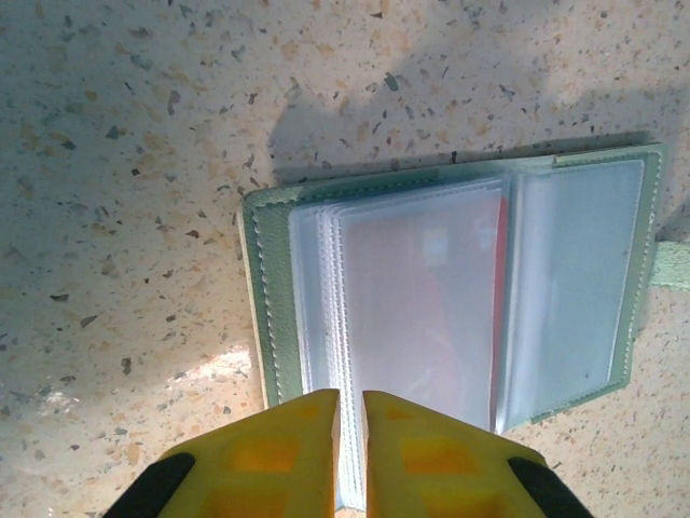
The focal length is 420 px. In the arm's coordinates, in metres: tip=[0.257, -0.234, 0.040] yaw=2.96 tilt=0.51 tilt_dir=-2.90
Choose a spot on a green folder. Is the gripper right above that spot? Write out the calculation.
Green folder: at (264, 313)
Spot straight below the gripper: (307, 359)
Error right in the image ≈ -0.011 m
Error up in the image ≈ 0.014 m
Image right, in the arm's axes = (cos(yaw), sin(yaw)) = (cos(2.96), sin(2.96)) = (-0.984, 0.181)
Image up, in the arm's axes = (-sin(yaw), cos(yaw)) = (-0.181, -0.984)
Move = error right × image right + error up × image up = -0.011 × (-0.984, 0.181) + 0.014 × (-0.181, -0.984) = (0.008, -0.016) m
Goal = tip + move = (0.257, -0.234) + (0.008, -0.016) = (0.265, -0.250) m
Distance to move = √(0.008² + (-0.016)²) = 0.018 m
Lined up (within 0.02 m)? 0.018 < 0.02, so yes
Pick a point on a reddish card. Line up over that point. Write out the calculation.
Reddish card: at (431, 308)
Spot straight below the gripper: (307, 359)
Error right in the image ≈ 0.039 m
Error up in the image ≈ 0.009 m
Image right, in the arm's axes = (cos(yaw), sin(yaw)) = (cos(2.96), sin(2.96)) = (-0.984, 0.181)
Image up, in the arm's axes = (-sin(yaw), cos(yaw)) = (-0.181, -0.984)
Move = error right × image right + error up × image up = 0.039 × (-0.984, 0.181) + 0.009 × (-0.181, -0.984) = (-0.040, -0.002) m
Goal = tip + move = (0.257, -0.234) + (-0.040, -0.002) = (0.217, -0.236) m
Distance to move = √((-0.040)² + (-0.002)²) = 0.040 m
Lined up before the move (within 0.02 m)? 0.040 ≥ 0.02, so no
